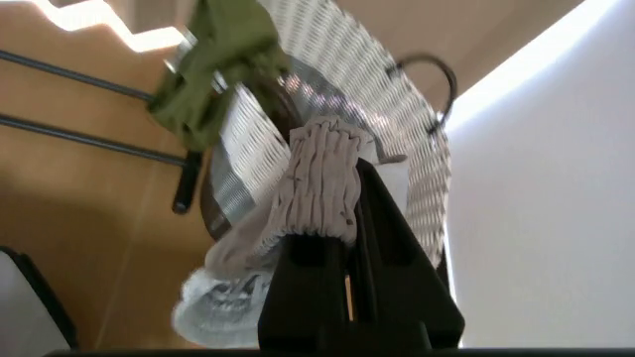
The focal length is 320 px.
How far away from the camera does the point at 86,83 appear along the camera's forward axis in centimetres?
72.2

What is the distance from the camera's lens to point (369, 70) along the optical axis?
1.999 ft

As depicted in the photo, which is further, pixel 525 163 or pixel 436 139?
pixel 525 163

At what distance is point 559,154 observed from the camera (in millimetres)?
710

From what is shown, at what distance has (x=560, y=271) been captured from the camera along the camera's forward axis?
666 mm

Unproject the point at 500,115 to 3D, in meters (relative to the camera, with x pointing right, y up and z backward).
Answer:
(0.497, 0.175, -0.862)

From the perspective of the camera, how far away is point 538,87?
2.560 feet

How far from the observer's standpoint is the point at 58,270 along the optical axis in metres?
0.588

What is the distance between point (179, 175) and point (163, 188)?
0.150 feet

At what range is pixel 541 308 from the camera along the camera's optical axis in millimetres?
688

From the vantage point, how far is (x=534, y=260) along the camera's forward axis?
2.351ft

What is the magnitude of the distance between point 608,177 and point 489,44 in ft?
1.448

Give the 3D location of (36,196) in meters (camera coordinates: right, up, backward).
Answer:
(-0.530, -0.031, -0.603)

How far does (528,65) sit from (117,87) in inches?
39.79

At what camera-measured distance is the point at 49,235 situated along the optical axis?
0.594 m

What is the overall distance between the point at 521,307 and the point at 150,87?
3.331ft

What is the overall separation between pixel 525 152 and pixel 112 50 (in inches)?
40.81

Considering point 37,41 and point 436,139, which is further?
point 37,41

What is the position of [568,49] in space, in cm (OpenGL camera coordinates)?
(58.0, 30.3, -73.2)

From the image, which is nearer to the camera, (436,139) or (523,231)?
(436,139)

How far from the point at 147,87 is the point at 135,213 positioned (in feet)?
1.048
